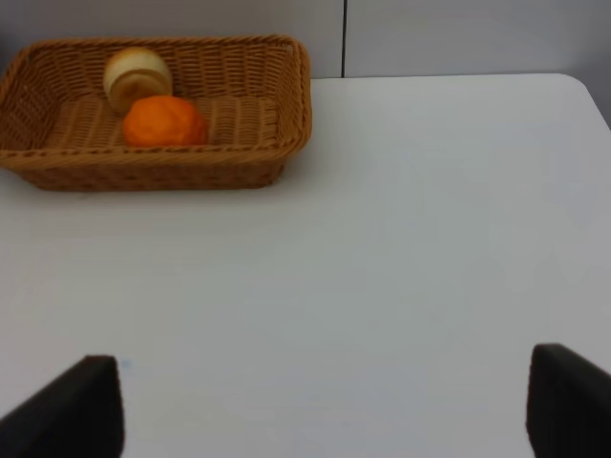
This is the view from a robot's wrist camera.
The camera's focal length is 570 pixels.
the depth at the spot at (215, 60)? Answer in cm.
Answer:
It's roughly 61.5 cm from the lens.
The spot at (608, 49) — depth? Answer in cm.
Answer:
Close to 64.5 cm.
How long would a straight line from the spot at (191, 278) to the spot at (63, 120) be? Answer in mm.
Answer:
Around 262 mm, point to point.
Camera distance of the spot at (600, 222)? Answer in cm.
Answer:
I'd say 51.0 cm.
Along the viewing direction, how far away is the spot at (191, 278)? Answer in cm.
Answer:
47.6 cm or so.
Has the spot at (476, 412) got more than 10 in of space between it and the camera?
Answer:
Yes
